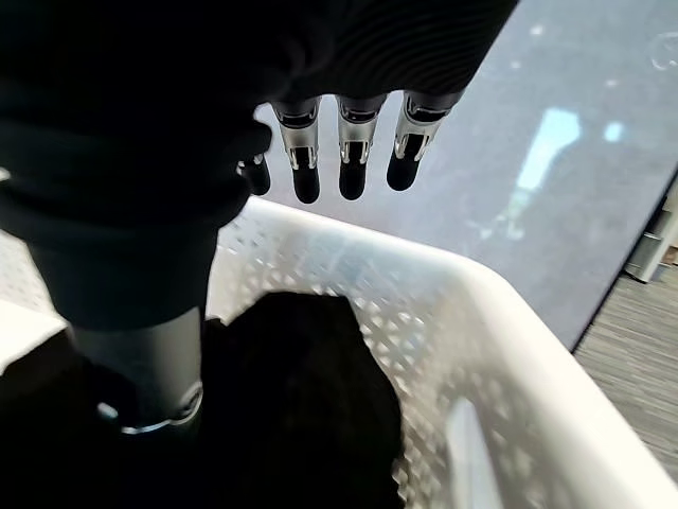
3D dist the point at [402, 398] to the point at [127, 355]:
13 centimetres.
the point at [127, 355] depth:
7 centimetres.
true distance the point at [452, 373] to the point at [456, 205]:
32 centimetres.
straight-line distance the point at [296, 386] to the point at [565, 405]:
8 centimetres.
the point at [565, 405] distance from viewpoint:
10 centimetres.
